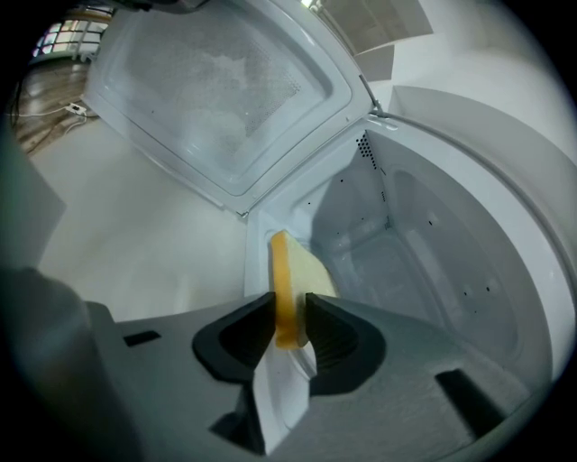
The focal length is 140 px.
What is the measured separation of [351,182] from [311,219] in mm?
101

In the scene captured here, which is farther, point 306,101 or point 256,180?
point 256,180

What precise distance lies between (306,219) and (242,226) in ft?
0.388

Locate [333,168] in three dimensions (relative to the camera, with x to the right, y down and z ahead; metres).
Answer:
(0.057, -0.078, 0.165)

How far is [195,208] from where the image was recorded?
0.544 feet

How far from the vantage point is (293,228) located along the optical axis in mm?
246

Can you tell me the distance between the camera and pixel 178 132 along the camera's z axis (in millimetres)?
116

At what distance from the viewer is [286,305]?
3.98 inches

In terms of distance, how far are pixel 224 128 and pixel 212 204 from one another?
0.353 ft

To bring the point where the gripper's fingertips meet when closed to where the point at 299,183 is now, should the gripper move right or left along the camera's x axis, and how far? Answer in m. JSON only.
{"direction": "right", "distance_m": 0.021}

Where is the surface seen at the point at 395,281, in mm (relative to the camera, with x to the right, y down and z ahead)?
(237, 122, 248)

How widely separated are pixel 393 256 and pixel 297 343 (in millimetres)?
294

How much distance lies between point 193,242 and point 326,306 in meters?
0.165

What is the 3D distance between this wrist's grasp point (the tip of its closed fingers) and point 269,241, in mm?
87

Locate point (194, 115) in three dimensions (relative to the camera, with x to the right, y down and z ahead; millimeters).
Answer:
(-109, -129, 109)

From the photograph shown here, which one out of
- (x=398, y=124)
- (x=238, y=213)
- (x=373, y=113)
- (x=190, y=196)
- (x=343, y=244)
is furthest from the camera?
(x=343, y=244)

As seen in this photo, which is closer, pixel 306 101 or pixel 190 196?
pixel 306 101

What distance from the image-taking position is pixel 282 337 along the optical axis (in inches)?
3.63

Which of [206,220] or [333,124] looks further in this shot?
[206,220]

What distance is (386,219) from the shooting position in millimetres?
269

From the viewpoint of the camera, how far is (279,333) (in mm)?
94

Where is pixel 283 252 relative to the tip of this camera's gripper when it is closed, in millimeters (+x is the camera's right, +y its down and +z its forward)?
(1, -30, 19)

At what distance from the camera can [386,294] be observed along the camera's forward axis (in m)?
0.255

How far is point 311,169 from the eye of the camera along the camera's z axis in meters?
0.164

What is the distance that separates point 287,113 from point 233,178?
0.341ft

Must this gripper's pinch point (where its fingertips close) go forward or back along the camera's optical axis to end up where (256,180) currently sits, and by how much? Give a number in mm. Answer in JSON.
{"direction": "forward", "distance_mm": 65}

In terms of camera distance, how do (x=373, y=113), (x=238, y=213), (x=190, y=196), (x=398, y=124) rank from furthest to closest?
(x=238, y=213) → (x=190, y=196) → (x=373, y=113) → (x=398, y=124)
